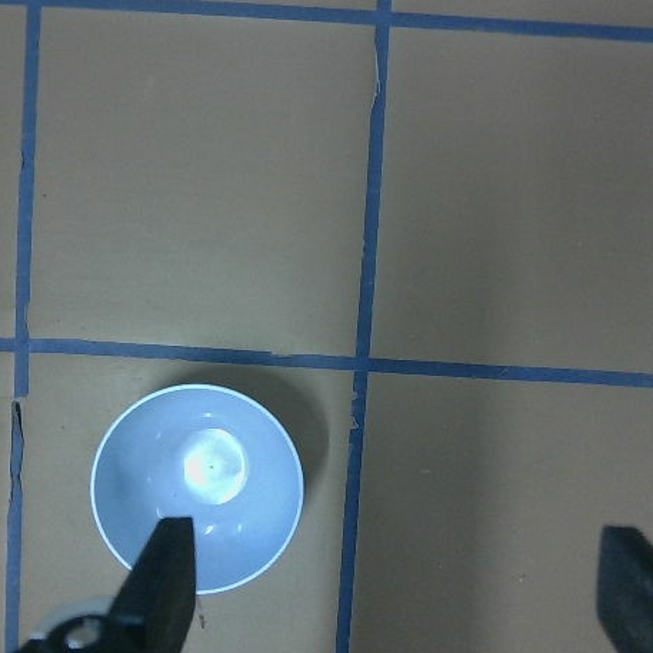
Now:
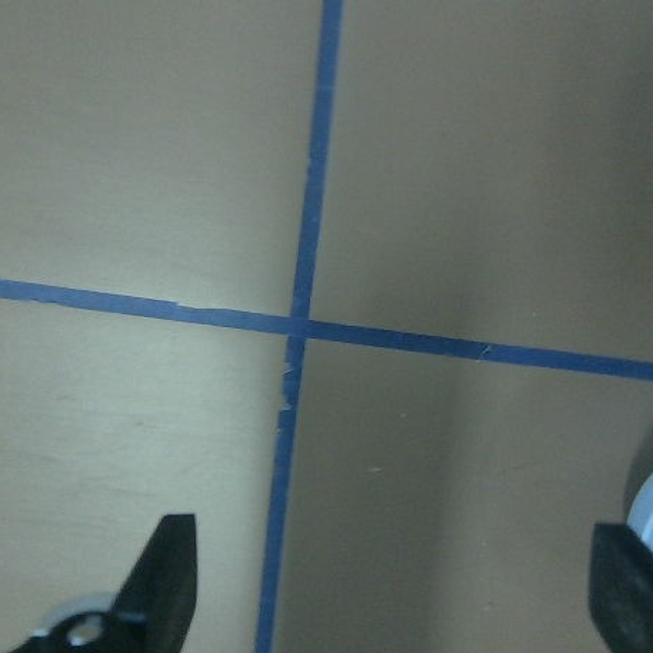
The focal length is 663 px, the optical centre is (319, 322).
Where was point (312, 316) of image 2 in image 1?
[372, 355]
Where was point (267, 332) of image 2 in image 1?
[339, 369]
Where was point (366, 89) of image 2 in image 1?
[399, 190]
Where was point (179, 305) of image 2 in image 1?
[272, 353]
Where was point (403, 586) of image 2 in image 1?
[457, 565]
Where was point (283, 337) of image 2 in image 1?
[351, 372]
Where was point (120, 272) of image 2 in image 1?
[228, 333]
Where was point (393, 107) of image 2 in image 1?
[419, 201]
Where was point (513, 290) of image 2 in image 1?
[519, 326]
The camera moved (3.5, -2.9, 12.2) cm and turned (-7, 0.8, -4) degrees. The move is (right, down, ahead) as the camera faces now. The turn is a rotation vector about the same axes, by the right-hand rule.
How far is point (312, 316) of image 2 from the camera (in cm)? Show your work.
Same point in image 1: (372, 355)
Lens distortion: small
With the camera's turn undone = (372, 355) rotated by (7, -0.8, 4) degrees = (363, 277)
Shift in x = 363 - 312 = 51 px
Pixels from centre = 363 - 319 = 44 px
Depth = (focal length * move right - pixels from centre * move ahead) / shift = (663 * 3.5 - 44 * 12.2) / 51 = (2320.5 - 536.8) / 51 = 1783.7 / 51 = 35.0 cm
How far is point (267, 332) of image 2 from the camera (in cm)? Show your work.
Same point in image 1: (339, 369)
Lens distortion: small
With the camera's turn undone = (339, 369) rotated by (7, -0.8, 4) degrees = (329, 289)
Shift in x = 329 - 267 = 62 px
Pixels from centre = 329 - 319 = 10 px
Depth = (focal length * move right - pixels from centre * move ahead) / shift = (663 * 3.5 - 10 * 12.2) / 62 = (2320.5 - 122) / 62 = 2198.5 / 62 = 35.5 cm
